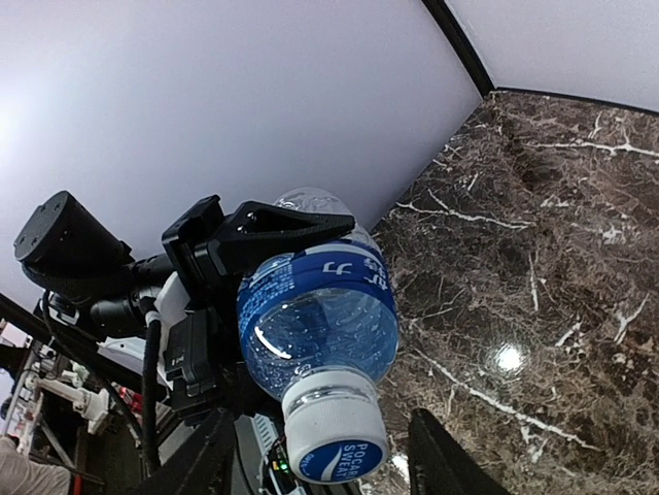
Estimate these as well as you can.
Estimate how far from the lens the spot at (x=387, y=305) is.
Approximately 139 mm.
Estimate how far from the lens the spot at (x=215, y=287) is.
Approximately 191 mm.
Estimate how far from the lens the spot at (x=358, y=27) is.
Approximately 565 mm.
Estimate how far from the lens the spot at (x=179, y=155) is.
Approximately 538 mm.
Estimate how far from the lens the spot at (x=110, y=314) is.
Approximately 220 mm.
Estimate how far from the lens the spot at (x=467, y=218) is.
Approximately 530 mm.
